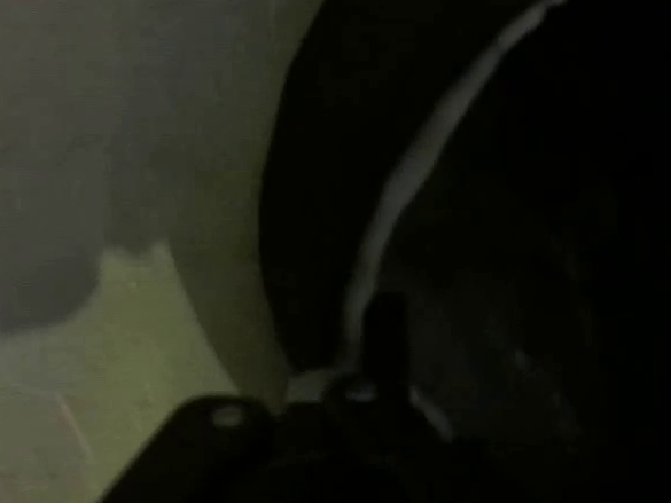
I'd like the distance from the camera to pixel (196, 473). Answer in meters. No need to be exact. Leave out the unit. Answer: 0.10
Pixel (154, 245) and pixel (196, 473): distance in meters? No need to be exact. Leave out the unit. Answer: 0.08
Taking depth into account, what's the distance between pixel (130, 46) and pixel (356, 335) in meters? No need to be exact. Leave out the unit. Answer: 0.08
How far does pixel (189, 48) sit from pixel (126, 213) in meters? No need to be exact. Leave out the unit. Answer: 0.04
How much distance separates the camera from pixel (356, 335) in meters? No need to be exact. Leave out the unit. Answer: 0.18
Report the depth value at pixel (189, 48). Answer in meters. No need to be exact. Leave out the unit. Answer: 0.18
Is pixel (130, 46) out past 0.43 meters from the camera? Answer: No.
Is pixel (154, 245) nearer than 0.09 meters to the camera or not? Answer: No.
